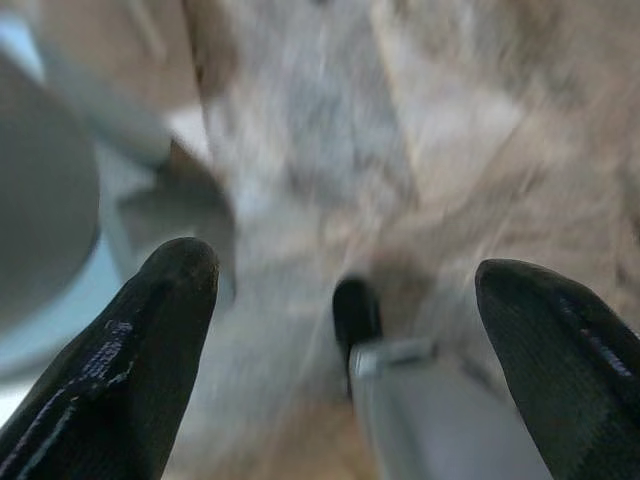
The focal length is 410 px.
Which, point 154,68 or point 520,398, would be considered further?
point 154,68

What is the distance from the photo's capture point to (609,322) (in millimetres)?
66

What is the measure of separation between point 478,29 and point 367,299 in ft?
1.62

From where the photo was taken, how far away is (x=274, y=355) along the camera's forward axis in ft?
2.05

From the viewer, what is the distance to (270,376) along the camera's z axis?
62.0 cm

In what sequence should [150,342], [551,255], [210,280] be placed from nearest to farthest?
1. [150,342]
2. [210,280]
3. [551,255]

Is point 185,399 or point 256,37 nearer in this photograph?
point 185,399

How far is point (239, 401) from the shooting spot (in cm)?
61.6

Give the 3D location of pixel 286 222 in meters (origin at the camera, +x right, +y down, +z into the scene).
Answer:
(-0.057, -0.027, 0.647)

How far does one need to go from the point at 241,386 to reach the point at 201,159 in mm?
363

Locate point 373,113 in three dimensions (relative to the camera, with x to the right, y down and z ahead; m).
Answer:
(0.084, -0.207, 0.666)

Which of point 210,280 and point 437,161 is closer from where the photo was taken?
point 210,280

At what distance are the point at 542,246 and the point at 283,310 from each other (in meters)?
0.42

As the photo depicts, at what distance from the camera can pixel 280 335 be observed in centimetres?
62.9

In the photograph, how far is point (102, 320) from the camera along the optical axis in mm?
65

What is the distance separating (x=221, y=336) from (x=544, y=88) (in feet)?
2.19

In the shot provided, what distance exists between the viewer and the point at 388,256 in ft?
2.11

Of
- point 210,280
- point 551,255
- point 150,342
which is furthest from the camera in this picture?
point 551,255

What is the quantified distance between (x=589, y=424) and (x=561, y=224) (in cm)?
68.3

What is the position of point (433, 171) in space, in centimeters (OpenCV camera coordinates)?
(18.0, -11.0, 65.8)

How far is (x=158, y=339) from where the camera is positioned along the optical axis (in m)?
0.07

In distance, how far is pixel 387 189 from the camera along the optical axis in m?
0.65

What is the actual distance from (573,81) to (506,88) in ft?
0.39
